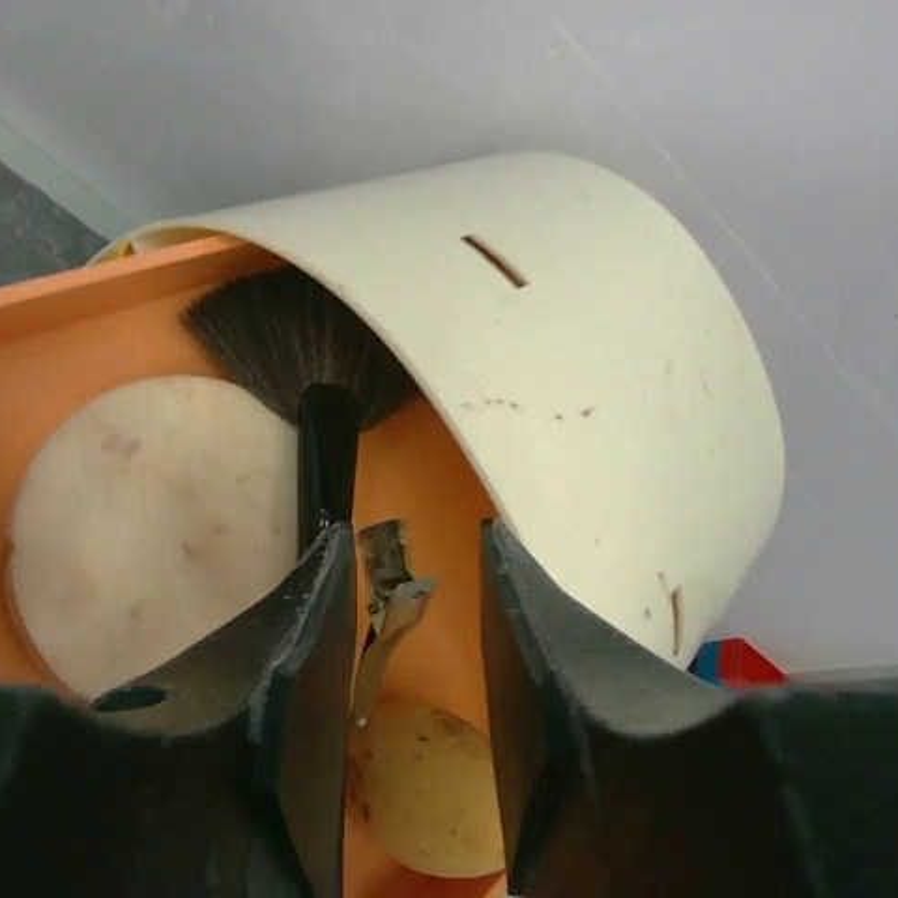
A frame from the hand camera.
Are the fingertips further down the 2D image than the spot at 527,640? no
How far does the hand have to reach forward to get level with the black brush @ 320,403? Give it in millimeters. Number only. 68
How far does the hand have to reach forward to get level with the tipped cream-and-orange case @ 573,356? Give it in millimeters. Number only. 75
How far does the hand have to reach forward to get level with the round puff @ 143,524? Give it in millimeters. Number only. 25
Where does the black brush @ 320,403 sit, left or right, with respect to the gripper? left
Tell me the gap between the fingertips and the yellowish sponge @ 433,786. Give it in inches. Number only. 3.4
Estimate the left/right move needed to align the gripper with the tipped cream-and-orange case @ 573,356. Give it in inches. 1.6 right
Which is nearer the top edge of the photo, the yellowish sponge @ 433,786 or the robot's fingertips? the robot's fingertips
